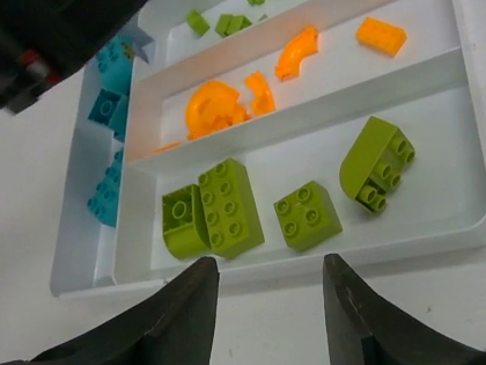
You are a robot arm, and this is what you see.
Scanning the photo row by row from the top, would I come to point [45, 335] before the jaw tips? No.
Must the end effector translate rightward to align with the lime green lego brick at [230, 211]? No.
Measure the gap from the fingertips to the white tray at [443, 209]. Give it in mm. About 141 millimeters.
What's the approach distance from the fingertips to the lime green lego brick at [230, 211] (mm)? About 111 millimeters.
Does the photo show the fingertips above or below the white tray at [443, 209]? Below.
